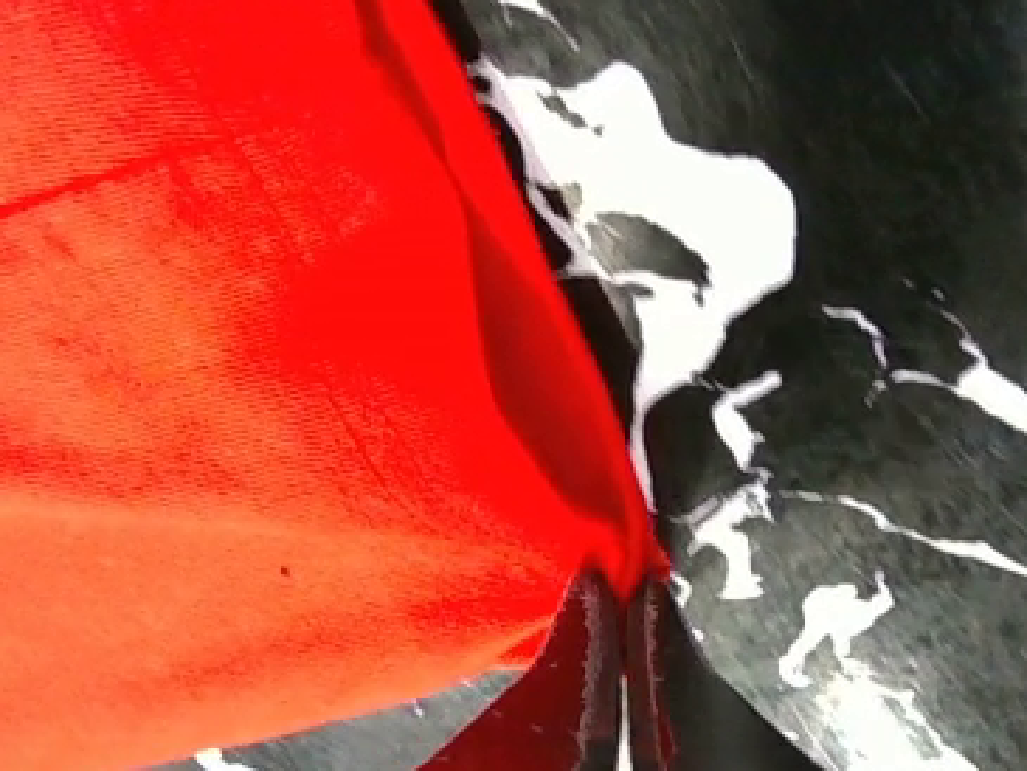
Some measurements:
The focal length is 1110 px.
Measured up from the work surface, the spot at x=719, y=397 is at 0 cm.
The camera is 11 cm above the work surface.
